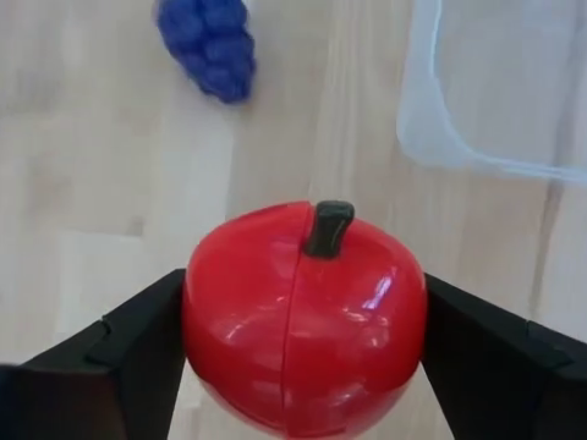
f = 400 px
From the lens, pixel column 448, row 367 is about 8.7cm away.
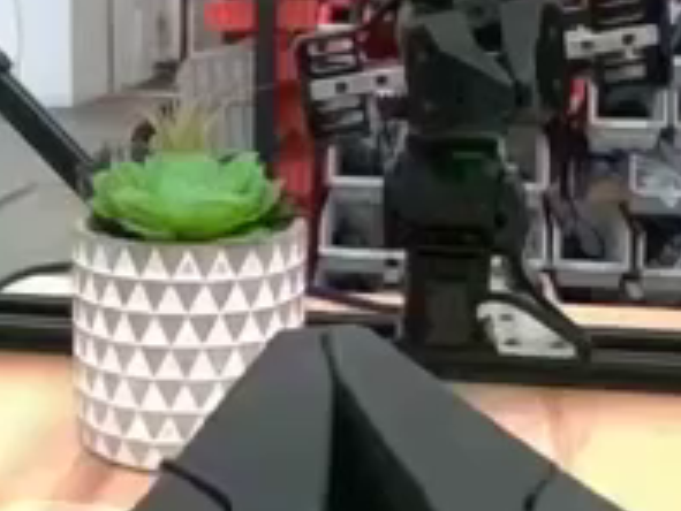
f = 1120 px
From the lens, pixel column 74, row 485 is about 57.5cm away.
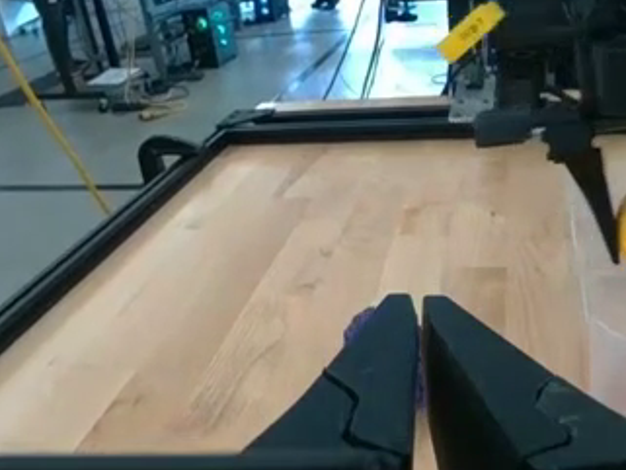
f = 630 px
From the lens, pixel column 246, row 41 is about 541.3cm away.
